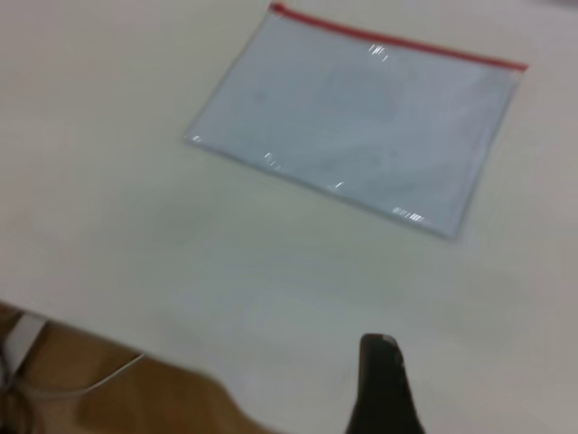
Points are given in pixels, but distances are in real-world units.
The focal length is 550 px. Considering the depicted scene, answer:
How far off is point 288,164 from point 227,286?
153mm

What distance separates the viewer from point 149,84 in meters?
0.66

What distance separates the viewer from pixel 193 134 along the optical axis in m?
0.62

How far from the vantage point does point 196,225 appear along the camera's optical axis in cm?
56.2

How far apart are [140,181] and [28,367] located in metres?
0.92

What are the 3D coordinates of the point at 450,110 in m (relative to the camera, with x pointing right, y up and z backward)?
(0.186, 0.124, -0.619)

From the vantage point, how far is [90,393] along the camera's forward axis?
1257 millimetres

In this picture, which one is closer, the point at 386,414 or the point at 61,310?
the point at 386,414

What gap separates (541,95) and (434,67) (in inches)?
4.80

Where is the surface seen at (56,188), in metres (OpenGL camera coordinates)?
(-0.244, 0.036, -0.593)

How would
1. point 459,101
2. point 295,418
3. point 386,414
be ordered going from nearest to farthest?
point 386,414, point 295,418, point 459,101

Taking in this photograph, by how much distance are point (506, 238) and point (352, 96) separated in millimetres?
232

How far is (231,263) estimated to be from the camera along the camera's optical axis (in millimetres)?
539

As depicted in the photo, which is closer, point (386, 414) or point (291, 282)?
point (386, 414)

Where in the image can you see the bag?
(361, 127)

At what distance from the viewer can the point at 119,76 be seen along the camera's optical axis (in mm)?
667

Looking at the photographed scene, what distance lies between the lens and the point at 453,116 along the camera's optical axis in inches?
24.21

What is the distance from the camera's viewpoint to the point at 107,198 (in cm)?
58.4
